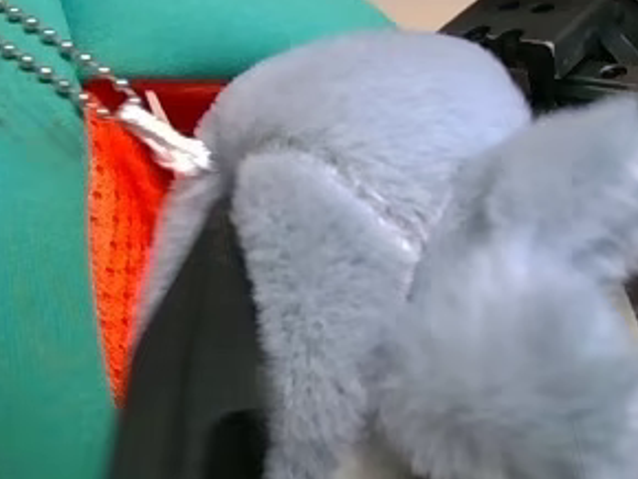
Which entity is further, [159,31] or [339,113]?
[159,31]

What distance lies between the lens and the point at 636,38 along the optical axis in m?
0.233

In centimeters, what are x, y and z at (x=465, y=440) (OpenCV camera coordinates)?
(1.2, 1.7, 7.5)

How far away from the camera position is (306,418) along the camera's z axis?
8.3 cm

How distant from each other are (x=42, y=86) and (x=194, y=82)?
0.089 feet

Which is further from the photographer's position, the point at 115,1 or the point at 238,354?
the point at 115,1

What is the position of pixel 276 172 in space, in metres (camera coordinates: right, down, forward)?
(-0.005, -0.008, 0.098)

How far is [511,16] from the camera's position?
232 mm

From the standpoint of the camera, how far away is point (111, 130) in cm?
13.5

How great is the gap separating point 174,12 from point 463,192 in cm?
8.1

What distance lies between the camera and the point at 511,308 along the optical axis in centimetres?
7.7

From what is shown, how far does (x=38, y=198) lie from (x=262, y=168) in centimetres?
4.4

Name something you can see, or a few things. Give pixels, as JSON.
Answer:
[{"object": "bead chain", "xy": [31, 25]}]

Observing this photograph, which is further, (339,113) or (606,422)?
(339,113)

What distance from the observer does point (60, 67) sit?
13.4 centimetres

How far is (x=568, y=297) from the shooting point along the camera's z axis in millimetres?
77

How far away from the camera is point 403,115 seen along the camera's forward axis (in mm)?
99

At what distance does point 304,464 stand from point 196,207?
4.1 cm
